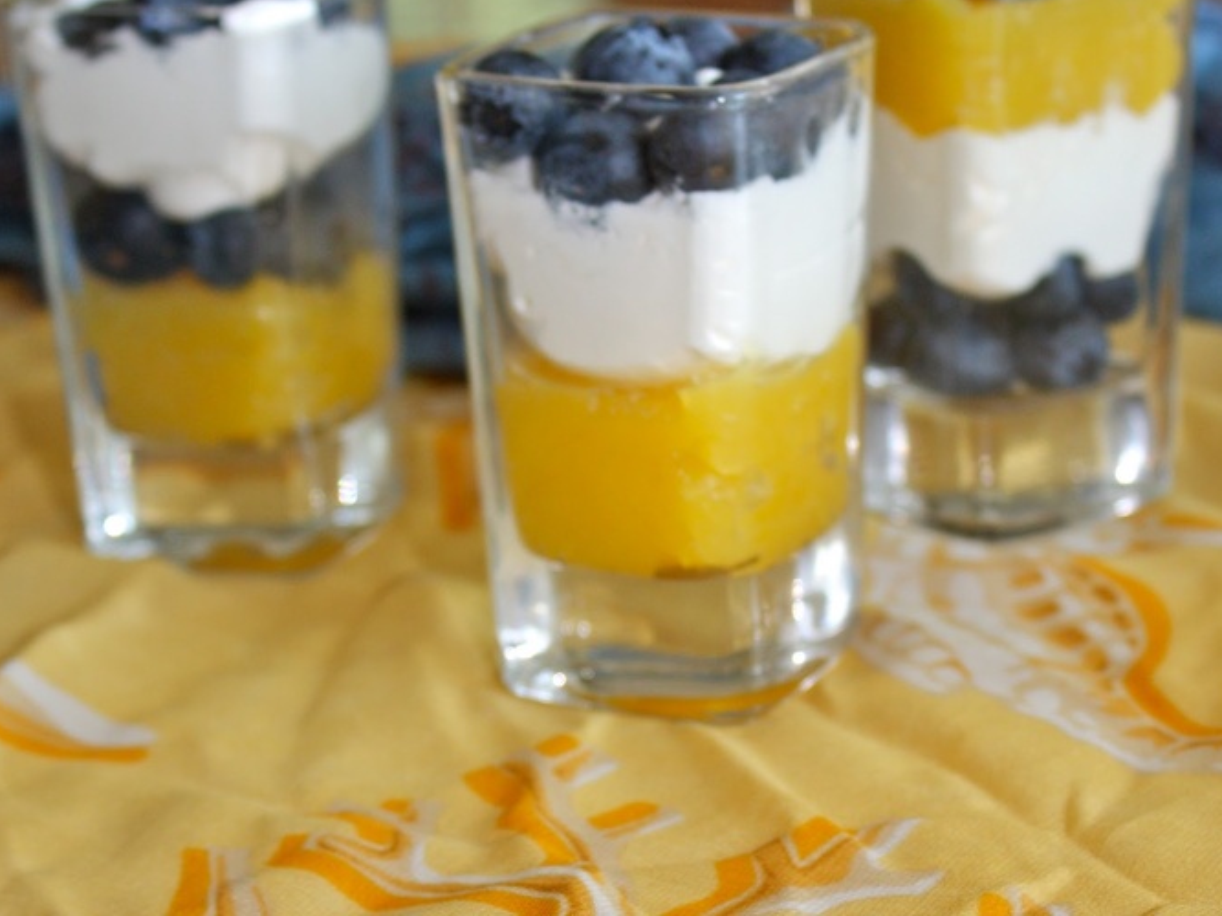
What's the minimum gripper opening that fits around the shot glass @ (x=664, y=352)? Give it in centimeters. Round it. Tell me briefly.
For the shot glass @ (x=664, y=352), the width is 5 cm.

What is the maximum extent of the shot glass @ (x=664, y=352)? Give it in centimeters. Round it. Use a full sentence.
The true length of the shot glass @ (x=664, y=352), not its pixel size, is 8 cm.

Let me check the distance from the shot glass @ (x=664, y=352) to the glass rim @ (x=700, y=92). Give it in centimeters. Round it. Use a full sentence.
The direct distance between the shot glass @ (x=664, y=352) and the glass rim @ (x=700, y=92) works out to 3 cm.

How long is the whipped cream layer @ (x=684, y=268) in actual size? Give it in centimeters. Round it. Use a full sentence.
Judging from the image, the whipped cream layer @ (x=684, y=268) is about 4 cm long.

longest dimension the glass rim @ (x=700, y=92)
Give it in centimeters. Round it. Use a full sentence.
The maximum extent of the glass rim @ (x=700, y=92) is roughly 5 cm.

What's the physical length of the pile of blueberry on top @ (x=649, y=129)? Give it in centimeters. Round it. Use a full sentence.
The true length of the pile of blueberry on top @ (x=649, y=129), not its pixel size, is 4 cm.

